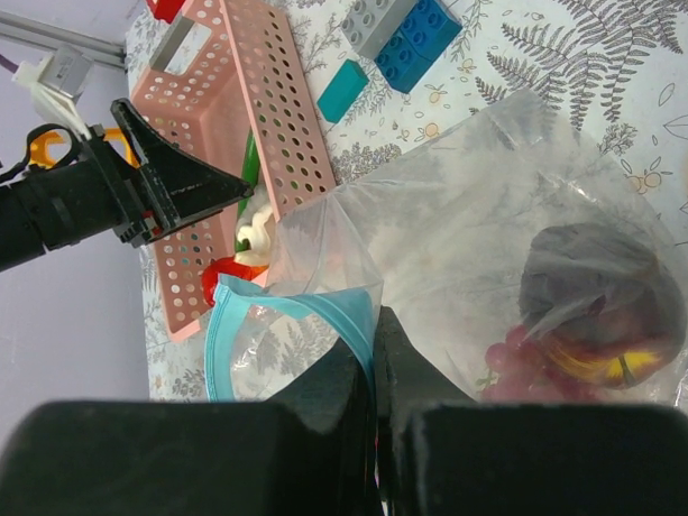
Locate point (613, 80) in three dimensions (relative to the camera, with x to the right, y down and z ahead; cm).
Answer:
(15.5, -10.3, 26.8)

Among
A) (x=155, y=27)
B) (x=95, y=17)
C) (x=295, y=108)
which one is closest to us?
(x=295, y=108)

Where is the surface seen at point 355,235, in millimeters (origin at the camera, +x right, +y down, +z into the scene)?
(9, -16, 347)

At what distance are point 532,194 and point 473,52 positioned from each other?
0.381 feet

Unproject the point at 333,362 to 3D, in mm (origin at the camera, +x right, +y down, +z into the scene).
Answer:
(-2, 21, 99)

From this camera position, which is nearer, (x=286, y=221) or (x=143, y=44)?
(x=286, y=221)

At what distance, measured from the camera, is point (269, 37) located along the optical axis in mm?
446

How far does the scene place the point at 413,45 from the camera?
1.150ft

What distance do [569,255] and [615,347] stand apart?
0.176 ft

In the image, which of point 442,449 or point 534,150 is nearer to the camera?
point 442,449

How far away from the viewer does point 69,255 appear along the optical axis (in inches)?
30.60

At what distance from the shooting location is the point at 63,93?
0.373 metres

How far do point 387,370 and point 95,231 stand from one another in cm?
34.6

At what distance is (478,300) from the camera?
30.1 centimetres

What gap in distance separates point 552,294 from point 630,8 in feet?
0.554

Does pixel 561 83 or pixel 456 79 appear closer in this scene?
pixel 561 83

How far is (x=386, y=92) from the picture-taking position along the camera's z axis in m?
0.395

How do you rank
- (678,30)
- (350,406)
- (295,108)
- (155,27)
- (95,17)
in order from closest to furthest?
(350,406) < (678,30) < (295,108) < (155,27) < (95,17)

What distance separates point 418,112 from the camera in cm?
37.1

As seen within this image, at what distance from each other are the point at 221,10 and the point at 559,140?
30.8 centimetres

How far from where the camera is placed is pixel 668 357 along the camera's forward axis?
0.231 metres

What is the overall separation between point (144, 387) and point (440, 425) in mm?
872

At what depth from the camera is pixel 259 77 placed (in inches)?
16.35
